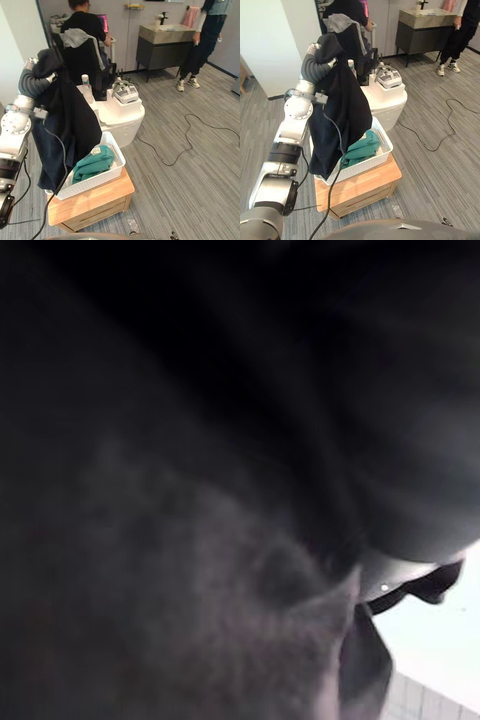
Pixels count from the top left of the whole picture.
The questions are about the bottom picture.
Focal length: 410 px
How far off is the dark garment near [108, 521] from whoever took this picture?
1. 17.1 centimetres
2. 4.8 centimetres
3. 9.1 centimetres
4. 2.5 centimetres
2

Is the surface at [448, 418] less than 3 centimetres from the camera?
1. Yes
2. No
2

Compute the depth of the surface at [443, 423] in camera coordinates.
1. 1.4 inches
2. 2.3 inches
2

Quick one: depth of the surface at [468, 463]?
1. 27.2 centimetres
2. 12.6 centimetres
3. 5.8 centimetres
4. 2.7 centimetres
3

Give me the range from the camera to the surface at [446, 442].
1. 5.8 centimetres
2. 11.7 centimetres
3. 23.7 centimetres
1

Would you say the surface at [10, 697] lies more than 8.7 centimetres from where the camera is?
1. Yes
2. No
2

